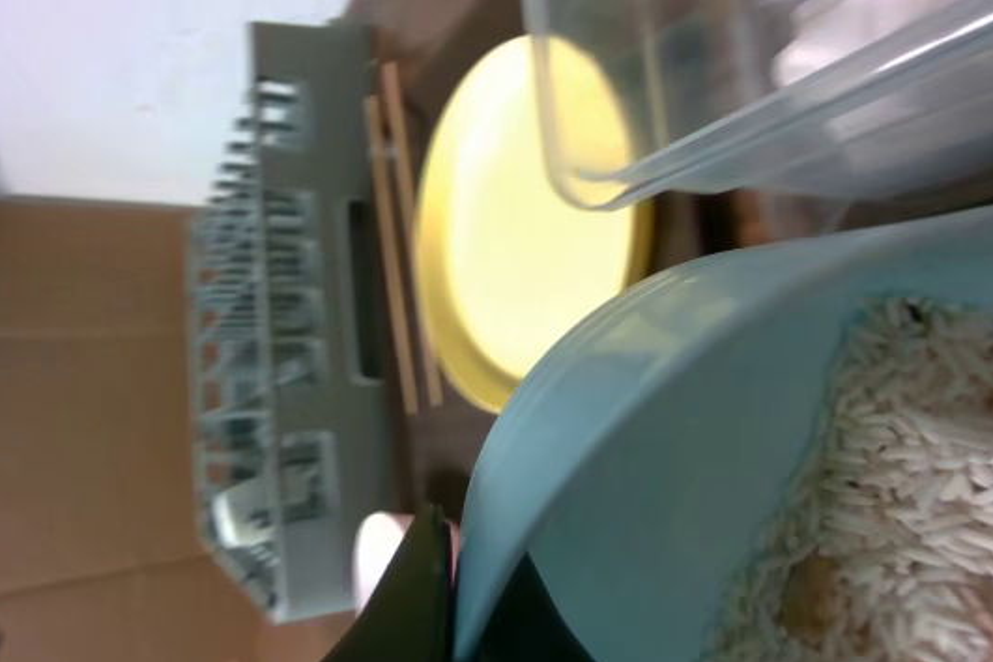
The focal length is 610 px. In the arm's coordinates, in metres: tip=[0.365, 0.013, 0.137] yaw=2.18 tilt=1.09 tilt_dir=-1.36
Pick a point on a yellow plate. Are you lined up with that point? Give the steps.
Yellow plate: at (524, 259)
Where the gripper would land, going straight down: (910, 443)
Offset right in the picture ≈ -0.179 m
Offset up in the picture ≈ 0.056 m
Picture right, in the arm's axes = (cos(yaw), sin(yaw)) = (cos(2.18), sin(2.18)) = (-0.572, 0.820)
Picture up, in the arm's axes = (-sin(yaw), cos(yaw)) = (-0.820, -0.572)
Move = offset right × picture right + offset up × picture up = -0.179 × (-0.572, 0.820) + 0.056 × (-0.820, -0.572) = (0.056, -0.179) m
Target = tip + move = (0.365, 0.013) + (0.056, -0.179) = (0.421, -0.166) m
Distance to move = √(0.056² + (-0.179)²) = 0.188 m
Lined up (within 0.02 m)? 0.188 ≥ 0.02, so no
